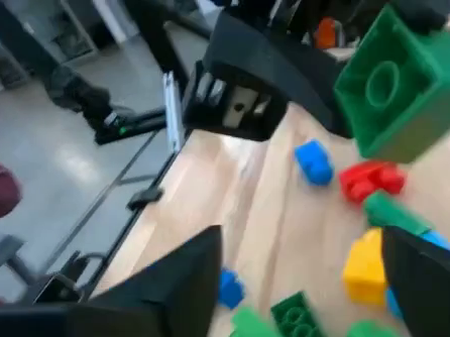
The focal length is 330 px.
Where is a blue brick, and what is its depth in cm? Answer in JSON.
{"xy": [312, 157], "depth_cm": 38.1}
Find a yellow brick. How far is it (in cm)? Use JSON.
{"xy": [363, 273], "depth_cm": 24.8}
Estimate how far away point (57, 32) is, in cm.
421.9
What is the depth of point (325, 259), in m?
0.31
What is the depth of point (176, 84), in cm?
61.6
